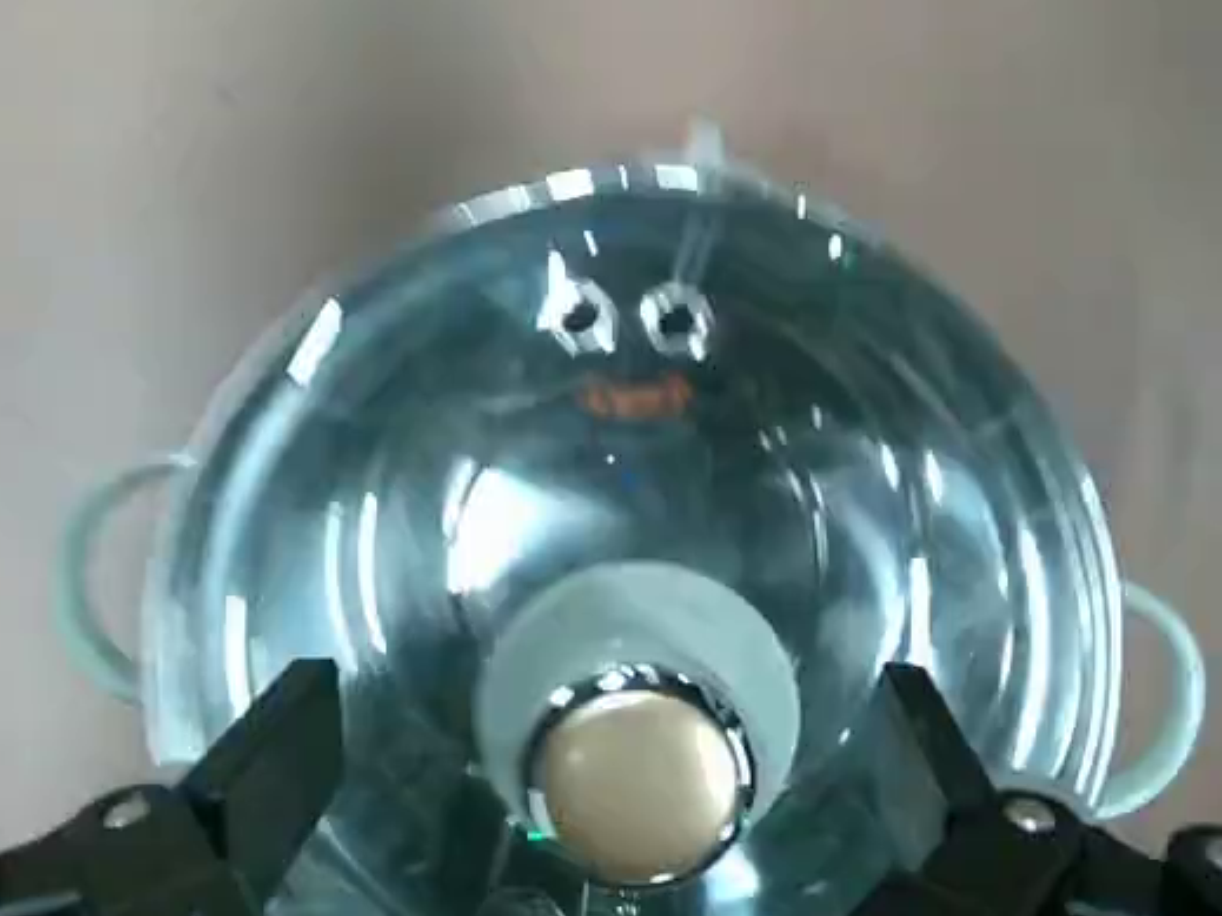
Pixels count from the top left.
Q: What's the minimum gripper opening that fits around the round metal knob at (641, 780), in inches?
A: 1.3 inches
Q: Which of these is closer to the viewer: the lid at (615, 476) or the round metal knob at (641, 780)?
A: the round metal knob
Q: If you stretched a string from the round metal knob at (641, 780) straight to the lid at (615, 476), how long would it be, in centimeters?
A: 9.6 centimeters
